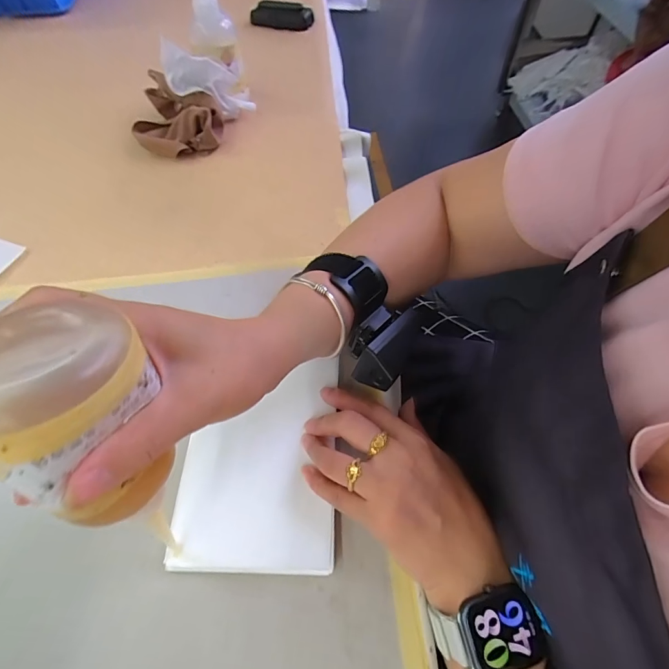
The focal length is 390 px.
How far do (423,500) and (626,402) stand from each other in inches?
4.87

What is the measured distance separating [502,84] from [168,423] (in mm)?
2092

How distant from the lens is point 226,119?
1.654ft

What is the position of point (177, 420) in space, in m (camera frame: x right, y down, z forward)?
(-0.070, 0.038, 0.172)

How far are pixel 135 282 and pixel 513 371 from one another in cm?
35.3

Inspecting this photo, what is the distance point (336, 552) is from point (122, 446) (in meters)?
0.168

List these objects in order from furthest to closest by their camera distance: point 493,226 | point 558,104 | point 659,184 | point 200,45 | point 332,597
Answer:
1. point 558,104
2. point 200,45
3. point 493,226
4. point 332,597
5. point 659,184

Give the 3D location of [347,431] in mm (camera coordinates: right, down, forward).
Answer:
(8, 64, 257)

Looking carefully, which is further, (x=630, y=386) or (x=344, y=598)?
(x=344, y=598)

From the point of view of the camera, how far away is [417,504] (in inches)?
9.36

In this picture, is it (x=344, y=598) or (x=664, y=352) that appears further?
(x=344, y=598)

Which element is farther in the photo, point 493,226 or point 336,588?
point 493,226

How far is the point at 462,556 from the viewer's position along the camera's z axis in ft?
0.759

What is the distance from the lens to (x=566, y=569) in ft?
0.626

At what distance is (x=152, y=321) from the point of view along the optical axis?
0.187 m

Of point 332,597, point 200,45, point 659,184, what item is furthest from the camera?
point 200,45

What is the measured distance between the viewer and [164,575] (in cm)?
26.1

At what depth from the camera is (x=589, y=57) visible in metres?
1.473

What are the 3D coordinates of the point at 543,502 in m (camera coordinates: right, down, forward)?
(0.116, 0.093, 0.214)

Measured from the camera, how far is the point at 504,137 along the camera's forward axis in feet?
6.055

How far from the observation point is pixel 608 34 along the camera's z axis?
4.689 feet

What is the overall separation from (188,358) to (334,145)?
0.388m

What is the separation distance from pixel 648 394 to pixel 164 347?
0.235m
